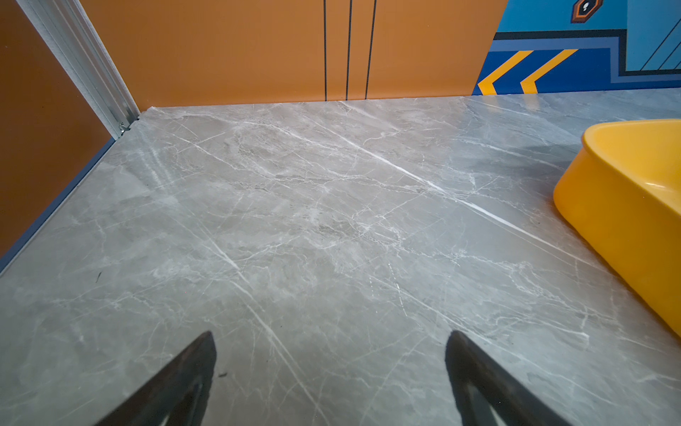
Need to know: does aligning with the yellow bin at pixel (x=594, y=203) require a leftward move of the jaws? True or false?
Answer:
False.
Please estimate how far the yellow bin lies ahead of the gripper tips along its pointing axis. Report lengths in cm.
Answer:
11.3 cm.
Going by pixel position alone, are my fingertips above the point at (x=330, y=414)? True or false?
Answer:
True.
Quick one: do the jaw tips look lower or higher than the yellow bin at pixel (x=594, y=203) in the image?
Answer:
Lower.
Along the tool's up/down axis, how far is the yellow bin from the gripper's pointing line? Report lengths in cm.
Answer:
0.4 cm up.
